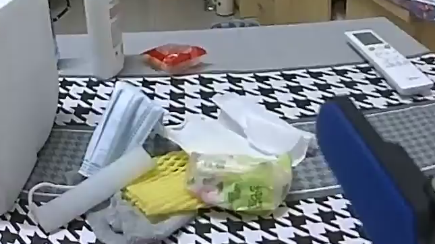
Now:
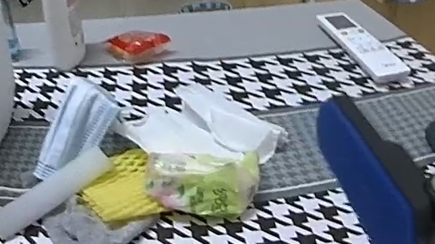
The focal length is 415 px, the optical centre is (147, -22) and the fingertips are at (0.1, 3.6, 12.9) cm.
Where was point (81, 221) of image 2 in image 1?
[126, 214]
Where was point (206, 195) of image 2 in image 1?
[243, 191]
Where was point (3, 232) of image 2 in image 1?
[48, 225]
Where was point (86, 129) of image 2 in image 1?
[131, 130]
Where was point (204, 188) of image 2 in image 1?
[241, 184]
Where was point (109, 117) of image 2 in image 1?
[153, 120]
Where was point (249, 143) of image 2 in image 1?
[282, 147]
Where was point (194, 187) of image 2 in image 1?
[232, 183]
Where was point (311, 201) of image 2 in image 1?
[338, 201]
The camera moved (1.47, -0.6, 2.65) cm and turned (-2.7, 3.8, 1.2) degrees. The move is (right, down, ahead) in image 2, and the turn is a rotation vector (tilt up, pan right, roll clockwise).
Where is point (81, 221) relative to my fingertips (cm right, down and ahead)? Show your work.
Same point in image 1: (126, 214)
Lens distortion: too large to triangulate
Estimated depth ≈ 23.6 cm
Right of the camera ≈ -4.3 cm
Down from the camera ≈ 15.9 cm
From the fingertips = (right, down, depth) - fingertips = (-4.3, 15.9, 23.6) - (0.1, 3.6, 12.9) = (-4.4, 12.3, 10.7) cm
Between the fingers? no
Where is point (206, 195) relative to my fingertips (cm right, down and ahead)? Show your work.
Same point in image 1: (243, 191)
Lens distortion: too large to triangulate
Estimated depth ≈ 25.5 cm
Right of the camera ≈ 4.0 cm
Down from the camera ≈ 14.9 cm
From the fingertips = (right, down, depth) - fingertips = (4.0, 14.9, 25.5) - (0.1, 3.6, 12.9) = (3.9, 11.3, 12.6) cm
Between the fingers? no
